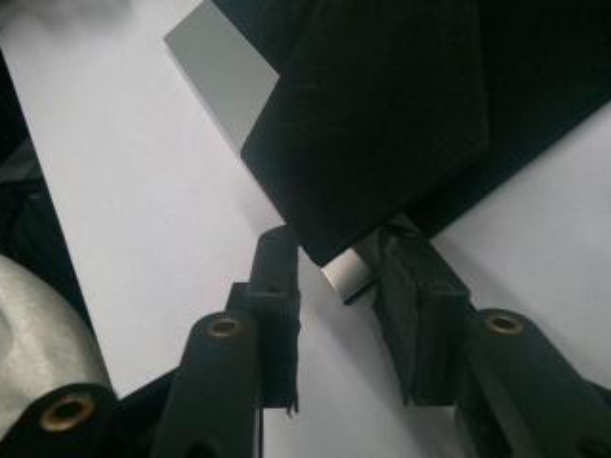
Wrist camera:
How far away does the spot at pixel column 493, row 270 sit from the point where this was shot?
Answer:
approximately 0.110 m
distance camera the spot at pixel column 533, row 189
Answer:
approximately 0.113 m
Say the depth of the spot at pixel column 407, row 105.
Answer:
approximately 0.080 m
The spot at pixel column 506, row 195: less than 0.06 m from camera? Return a boolean.
Answer:
false
For the log: distance between the spot at pixel column 279, row 323 and the spot at pixel column 407, row 105?
Answer:
approximately 0.048 m
